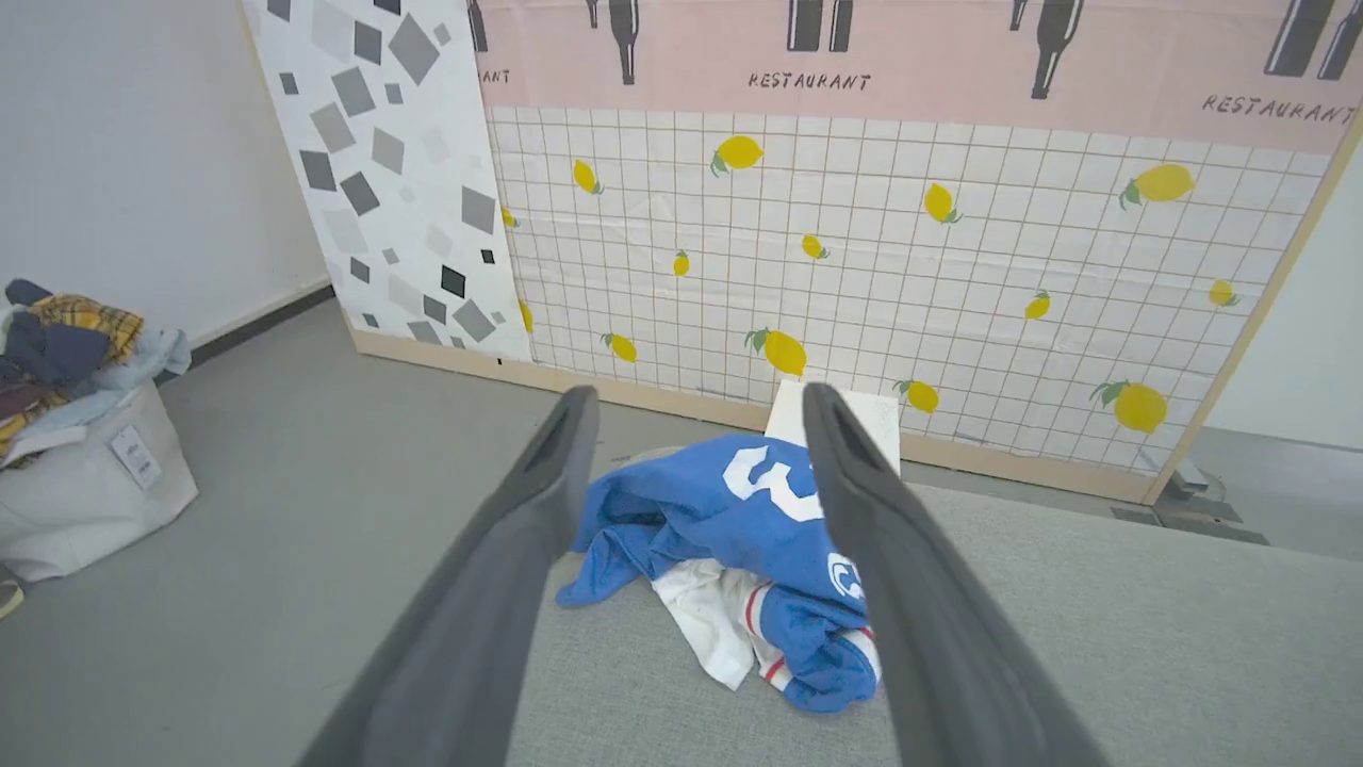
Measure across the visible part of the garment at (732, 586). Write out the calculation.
Actual size ≈ 16.0 cm
Edges: (706, 669), (780, 440)
Apparent size = √((780 - 706)² + (669 - 440)²) = 241 px
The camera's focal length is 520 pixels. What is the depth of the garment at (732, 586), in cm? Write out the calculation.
Distance = focal length × actual size / apparent size = 520 × 16.0 / 241 = 34.5 cm
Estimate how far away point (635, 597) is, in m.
0.383
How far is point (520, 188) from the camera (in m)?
0.954
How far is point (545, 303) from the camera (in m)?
1.074
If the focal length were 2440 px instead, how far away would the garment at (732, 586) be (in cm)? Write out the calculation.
Distance = focal length × actual size / apparent size = 2440 × 16.0 / 241 = 162.0 cm
